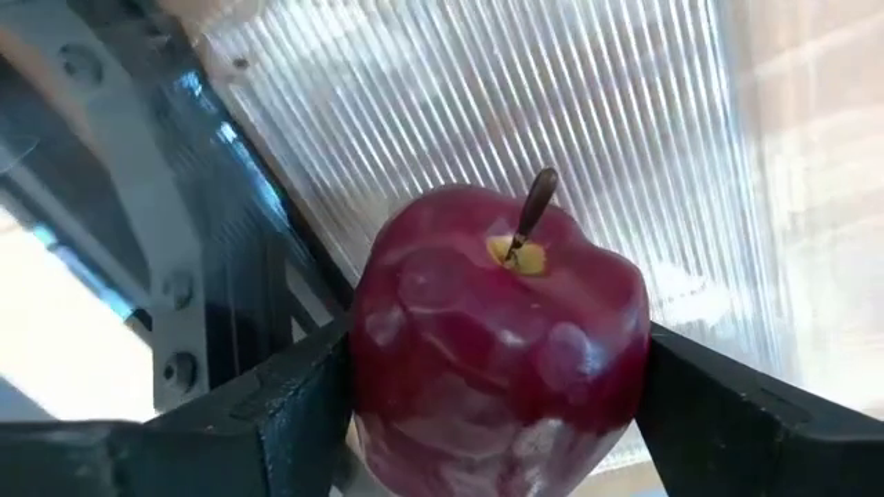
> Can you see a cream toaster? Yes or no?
no
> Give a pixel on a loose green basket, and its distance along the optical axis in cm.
I don't see the loose green basket anywhere in the frame.
> Locate an apple with one point.
(499, 344)
